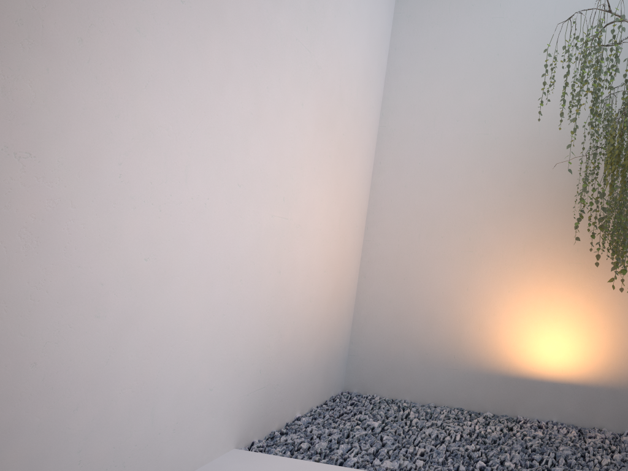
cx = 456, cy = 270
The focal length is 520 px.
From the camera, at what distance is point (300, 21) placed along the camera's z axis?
2549 mm

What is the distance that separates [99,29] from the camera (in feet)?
4.72

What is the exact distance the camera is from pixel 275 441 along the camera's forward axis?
272 cm

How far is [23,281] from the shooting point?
132 centimetres

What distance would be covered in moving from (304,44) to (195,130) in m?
0.98

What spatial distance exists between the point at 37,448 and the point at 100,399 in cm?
21

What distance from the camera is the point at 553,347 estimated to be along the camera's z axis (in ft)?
12.2

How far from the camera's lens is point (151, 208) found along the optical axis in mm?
1722

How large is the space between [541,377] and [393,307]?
3.98 ft

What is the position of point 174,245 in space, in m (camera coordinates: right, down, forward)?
(-1.03, -0.09, 1.86)

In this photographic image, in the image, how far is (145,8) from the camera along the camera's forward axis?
159 cm

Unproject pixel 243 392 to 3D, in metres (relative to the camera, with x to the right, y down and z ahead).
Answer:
(-1.02, 0.58, 2.46)

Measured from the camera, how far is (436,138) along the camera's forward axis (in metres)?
3.88

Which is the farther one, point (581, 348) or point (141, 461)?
point (581, 348)

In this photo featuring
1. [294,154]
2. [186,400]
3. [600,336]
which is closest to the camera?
[186,400]

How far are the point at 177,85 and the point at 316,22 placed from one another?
1176 mm

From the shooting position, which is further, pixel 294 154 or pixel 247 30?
pixel 294 154

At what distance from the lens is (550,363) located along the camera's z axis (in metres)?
3.72

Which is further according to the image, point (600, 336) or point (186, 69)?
point (600, 336)

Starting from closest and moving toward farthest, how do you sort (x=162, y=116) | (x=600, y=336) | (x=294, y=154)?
(x=162, y=116), (x=294, y=154), (x=600, y=336)

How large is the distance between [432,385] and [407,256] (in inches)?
38.8

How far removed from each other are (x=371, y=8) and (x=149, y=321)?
2626 mm

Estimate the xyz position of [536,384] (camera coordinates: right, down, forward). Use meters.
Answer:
(0.57, 0.83, 3.73)
